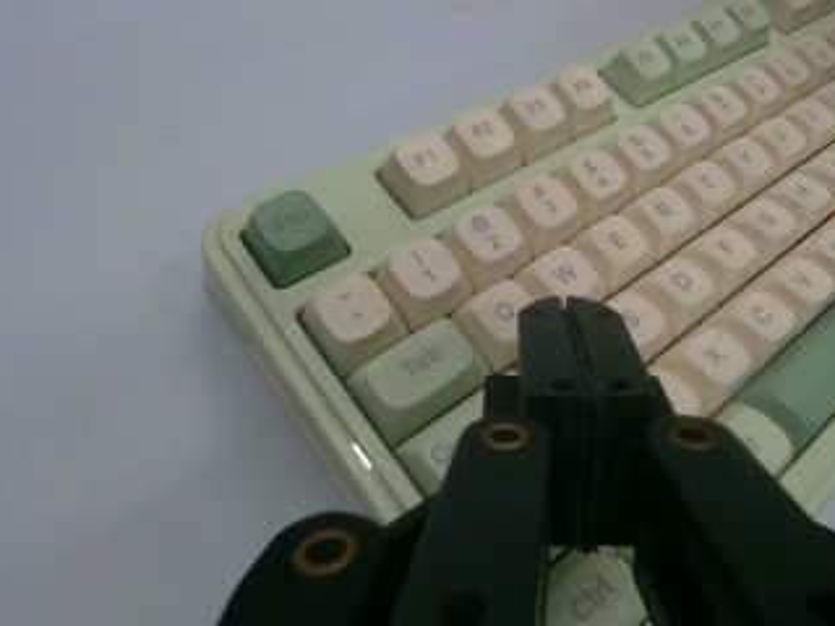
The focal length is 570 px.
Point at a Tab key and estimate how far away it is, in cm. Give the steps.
Location: (418, 366)
Edges: (369, 414), (469, 343)
Span in pixels = √((469 - 369)² + (414 - 343)²) = 123 px
Physical span ≈ 2.6 cm
Depth = focal length × physical span / span in pixels = 570 × 2.6 / 123 = 12.0 cm
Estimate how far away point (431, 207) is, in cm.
14.7
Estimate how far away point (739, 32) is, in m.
0.20
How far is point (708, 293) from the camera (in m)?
0.14
